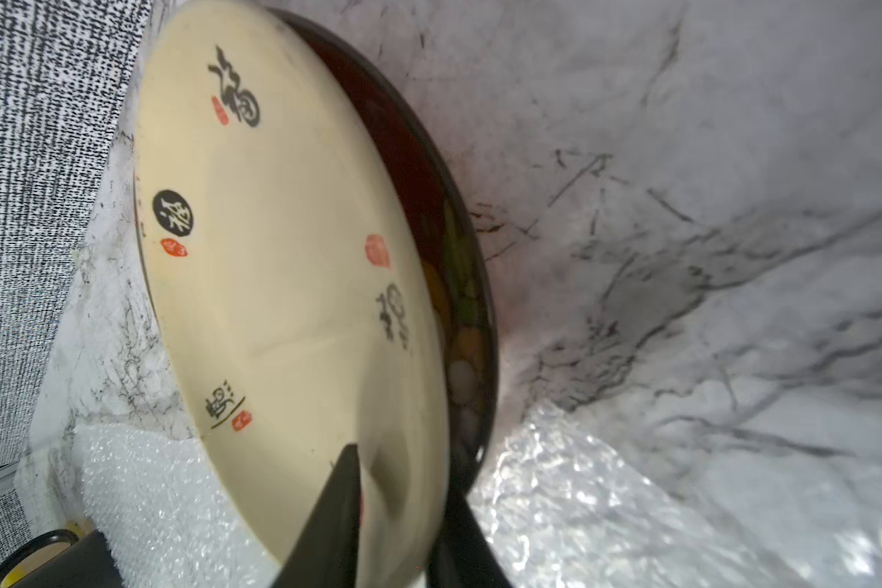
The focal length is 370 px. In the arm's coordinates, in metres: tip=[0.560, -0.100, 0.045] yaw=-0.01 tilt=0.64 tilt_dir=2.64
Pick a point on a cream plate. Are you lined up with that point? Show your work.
Cream plate: pixel (277, 255)
Where the gripper would land if it went straight down: (446, 411)
Gap right in the picture ≈ -0.052 m
Gap up in the picture ≈ 0.044 m
Picture right, in the arm's axes = (cos(yaw), sin(yaw)) = (cos(-0.01), sin(-0.01)) = (1.000, -0.010)
Picture up, in the arm's axes = (-sin(yaw), cos(yaw)) = (0.010, 1.000)
Move = gap right · picture right + gap up · picture up = -0.052 · (1.000, -0.010) + 0.044 · (0.010, 1.000) = (-0.052, 0.045) m
Goal = tip + move = (0.560, -0.100) + (-0.052, 0.045) = (0.508, -0.055) m
Length of the move = √((-0.052)² + 0.045²) = 0.069 m
Lined up (within 0.02 m)? 0.069 ≥ 0.02, so no
